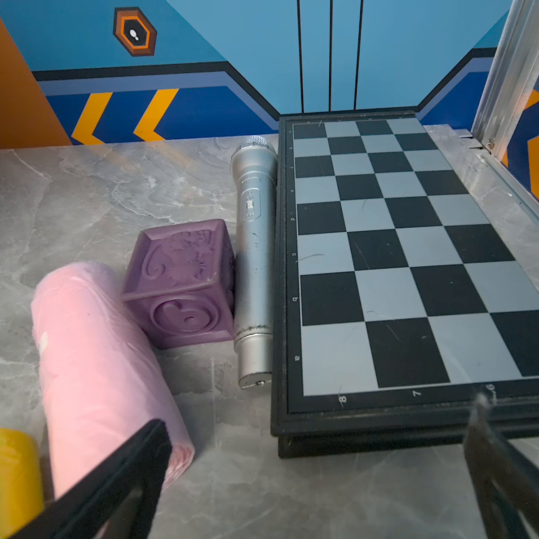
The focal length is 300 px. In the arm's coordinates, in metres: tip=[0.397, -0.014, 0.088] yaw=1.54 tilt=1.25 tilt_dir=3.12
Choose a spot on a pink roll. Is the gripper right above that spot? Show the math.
Pink roll: at (98, 354)
Going straight down, the gripper lands at: (319, 492)
Offset right in the image ~ -0.109 m
Offset up in the image ~ 0.044 m
Image right, in the arm's axes = (cos(yaw), sin(yaw)) = (cos(1.54), sin(1.54)) = (0.031, 1.000)
Image up, in the arm's axes = (-sin(yaw), cos(yaw)) = (-1.000, 0.031)
Move = offset right * image right + offset up * image up = -0.109 * (0.031, 1.000) + 0.044 * (-1.000, 0.031) = (-0.047, -0.108) m
Goal = tip + move = (0.397, -0.014) + (-0.047, -0.108) = (0.350, -0.122) m
Length of the move = sqrt((-0.047)**2 + (-0.108)**2) = 0.118 m
Lined up (within 0.02 m)? 0.118 >= 0.02, so no
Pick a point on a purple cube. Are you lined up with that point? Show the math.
Purple cube: at (184, 284)
Going straight down, the gripper lands at: (319, 492)
Offset right in the image ~ -0.076 m
Offset up in the image ~ 0.081 m
Image right, in the arm's axes = (cos(yaw), sin(yaw)) = (cos(1.54), sin(1.54)) = (0.031, 1.000)
Image up, in the arm's axes = (-sin(yaw), cos(yaw)) = (-1.000, 0.031)
Move = offset right * image right + offset up * image up = -0.076 * (0.031, 1.000) + 0.081 * (-1.000, 0.031) = (-0.083, -0.073) m
Goal = tip + move = (0.397, -0.014) + (-0.083, -0.073) = (0.314, -0.087) m
Length of the move = sqrt((-0.083)**2 + (-0.073)**2) = 0.111 m
Lined up (within 0.02 m)? 0.111 >= 0.02, so no
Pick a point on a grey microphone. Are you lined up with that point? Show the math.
Grey microphone: at (254, 252)
Going straight down, the gripper lands at: (319, 492)
Offset right in the image ~ -0.046 m
Offset up in the image ~ 0.126 m
Image right, in the arm's axes = (cos(yaw), sin(yaw)) = (cos(1.54), sin(1.54)) = (0.031, 1.000)
Image up, in the arm's axes = (-sin(yaw), cos(yaw)) = (-1.000, 0.031)
Move = offset right * image right + offset up * image up = -0.046 * (0.031, 1.000) + 0.126 * (-1.000, 0.031) = (-0.127, -0.042) m
Goal = tip + move = (0.397, -0.014) + (-0.127, -0.042) = (0.270, -0.056) m
Length of the move = sqrt((-0.127)**2 + (-0.042)**2) = 0.134 m
Lined up (within 0.02 m)? 0.134 >= 0.02, so no
